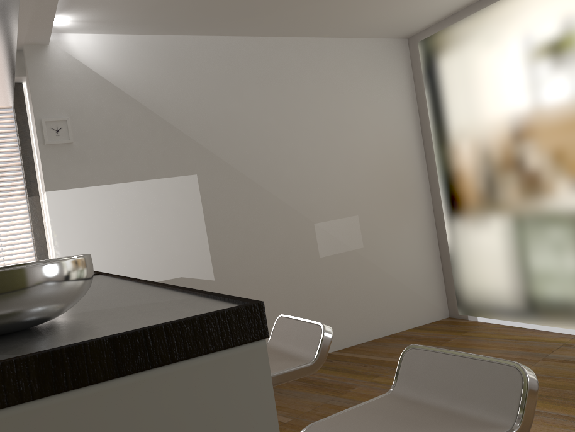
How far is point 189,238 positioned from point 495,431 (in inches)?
133

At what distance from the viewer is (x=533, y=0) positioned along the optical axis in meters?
4.12

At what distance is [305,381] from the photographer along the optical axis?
4.11 metres

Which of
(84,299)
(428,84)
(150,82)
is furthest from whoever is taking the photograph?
(428,84)

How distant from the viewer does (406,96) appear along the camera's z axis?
5.37 metres

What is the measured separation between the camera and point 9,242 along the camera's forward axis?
4.05m

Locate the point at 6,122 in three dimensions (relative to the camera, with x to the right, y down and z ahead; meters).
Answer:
(-2.04, -0.68, 4.07)

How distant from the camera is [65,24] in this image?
383cm

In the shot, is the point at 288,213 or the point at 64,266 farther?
the point at 288,213

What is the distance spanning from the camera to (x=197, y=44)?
14.6 feet

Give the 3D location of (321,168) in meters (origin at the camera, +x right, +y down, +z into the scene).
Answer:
(0.30, -0.42, 4.89)

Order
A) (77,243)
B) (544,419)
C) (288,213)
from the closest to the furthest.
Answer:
(544,419), (77,243), (288,213)

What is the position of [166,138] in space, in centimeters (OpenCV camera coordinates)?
(-93, -60, 429)

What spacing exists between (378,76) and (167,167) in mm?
2221

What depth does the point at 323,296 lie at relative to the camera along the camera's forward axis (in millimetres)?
4820

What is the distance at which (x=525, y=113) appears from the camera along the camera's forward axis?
432 cm

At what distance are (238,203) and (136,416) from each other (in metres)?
3.82

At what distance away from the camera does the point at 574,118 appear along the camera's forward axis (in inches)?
156

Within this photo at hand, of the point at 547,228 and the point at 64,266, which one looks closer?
the point at 64,266

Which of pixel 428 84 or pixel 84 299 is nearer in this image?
pixel 84 299

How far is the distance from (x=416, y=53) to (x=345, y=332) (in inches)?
107

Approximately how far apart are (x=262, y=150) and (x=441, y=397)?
349 centimetres

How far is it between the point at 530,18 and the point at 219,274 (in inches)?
121
